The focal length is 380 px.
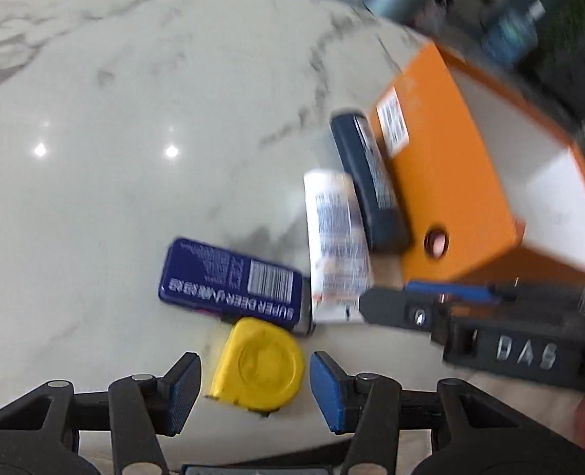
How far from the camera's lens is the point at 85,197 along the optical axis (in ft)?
0.768

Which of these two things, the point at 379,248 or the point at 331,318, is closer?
the point at 331,318

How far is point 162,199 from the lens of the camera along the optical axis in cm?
25.9

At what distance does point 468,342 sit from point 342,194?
0.624 feet

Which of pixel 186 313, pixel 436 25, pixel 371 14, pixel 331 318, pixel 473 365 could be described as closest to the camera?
pixel 473 365

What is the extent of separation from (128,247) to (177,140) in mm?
101

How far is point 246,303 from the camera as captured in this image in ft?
0.766

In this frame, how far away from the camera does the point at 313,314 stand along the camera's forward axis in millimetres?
259

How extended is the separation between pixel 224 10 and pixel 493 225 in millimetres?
383

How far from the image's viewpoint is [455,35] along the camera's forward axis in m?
2.050

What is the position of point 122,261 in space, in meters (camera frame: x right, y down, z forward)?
(-0.107, 0.014, 0.227)

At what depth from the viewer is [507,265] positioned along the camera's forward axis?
0.790ft

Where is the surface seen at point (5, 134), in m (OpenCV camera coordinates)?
(-0.216, -0.085, 0.227)

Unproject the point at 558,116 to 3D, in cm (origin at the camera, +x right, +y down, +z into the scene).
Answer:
(216.3, -101.4, 244.2)

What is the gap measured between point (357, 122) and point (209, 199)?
15.7cm

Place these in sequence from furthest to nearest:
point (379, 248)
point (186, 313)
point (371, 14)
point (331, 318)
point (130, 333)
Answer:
point (371, 14)
point (379, 248)
point (331, 318)
point (186, 313)
point (130, 333)

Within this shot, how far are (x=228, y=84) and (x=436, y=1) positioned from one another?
1.917 meters

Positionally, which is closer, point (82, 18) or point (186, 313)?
point (186, 313)

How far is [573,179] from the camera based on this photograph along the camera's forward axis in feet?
1.407

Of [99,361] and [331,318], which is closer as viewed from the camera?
[99,361]

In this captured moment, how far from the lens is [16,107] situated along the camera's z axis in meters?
0.240

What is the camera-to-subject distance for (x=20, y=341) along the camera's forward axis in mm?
177

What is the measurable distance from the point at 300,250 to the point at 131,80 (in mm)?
209
